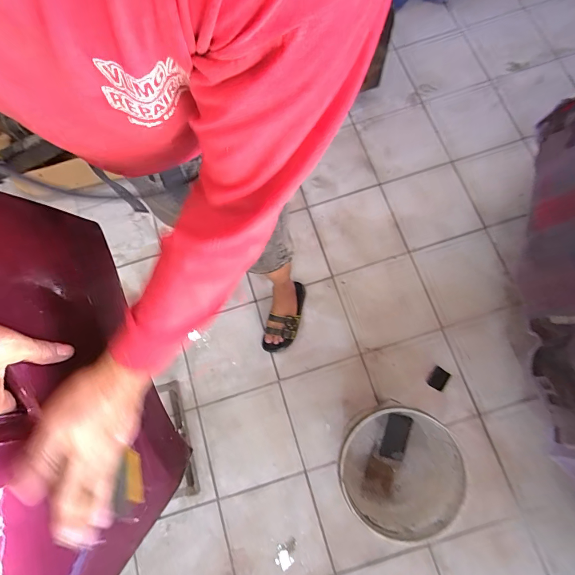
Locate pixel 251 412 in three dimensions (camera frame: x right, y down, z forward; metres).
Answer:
(-0.123, 0.423, 1.192)

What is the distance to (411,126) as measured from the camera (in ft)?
4.506

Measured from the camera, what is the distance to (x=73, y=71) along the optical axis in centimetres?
22.7

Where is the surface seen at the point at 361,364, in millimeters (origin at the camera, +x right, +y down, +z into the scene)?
(256, 265, 1207)

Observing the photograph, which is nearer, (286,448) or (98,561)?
(98,561)

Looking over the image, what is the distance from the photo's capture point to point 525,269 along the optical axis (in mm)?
1133

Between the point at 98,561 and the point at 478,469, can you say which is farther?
the point at 478,469

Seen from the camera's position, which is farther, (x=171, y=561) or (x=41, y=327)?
(x=171, y=561)

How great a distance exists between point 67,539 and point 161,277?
11.22 inches

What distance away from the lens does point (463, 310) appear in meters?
1.201

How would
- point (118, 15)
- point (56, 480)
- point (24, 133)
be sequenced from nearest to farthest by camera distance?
point (118, 15) < point (56, 480) < point (24, 133)

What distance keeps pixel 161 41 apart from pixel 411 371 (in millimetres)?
1171

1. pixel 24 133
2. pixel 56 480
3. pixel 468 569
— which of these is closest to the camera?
pixel 56 480

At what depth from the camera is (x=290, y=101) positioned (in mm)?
214

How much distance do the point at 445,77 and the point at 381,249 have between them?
756 millimetres

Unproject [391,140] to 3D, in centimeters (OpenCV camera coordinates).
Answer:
(40.8, -57.5, 137.4)

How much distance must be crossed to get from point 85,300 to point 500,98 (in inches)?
67.16

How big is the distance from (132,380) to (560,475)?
51.08 inches

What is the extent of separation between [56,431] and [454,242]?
49.86 inches

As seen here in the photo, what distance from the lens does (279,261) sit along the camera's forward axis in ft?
2.847

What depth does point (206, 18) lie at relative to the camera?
0.163 m

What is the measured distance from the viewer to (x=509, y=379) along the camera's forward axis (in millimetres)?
1174

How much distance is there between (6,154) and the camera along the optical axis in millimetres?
1325
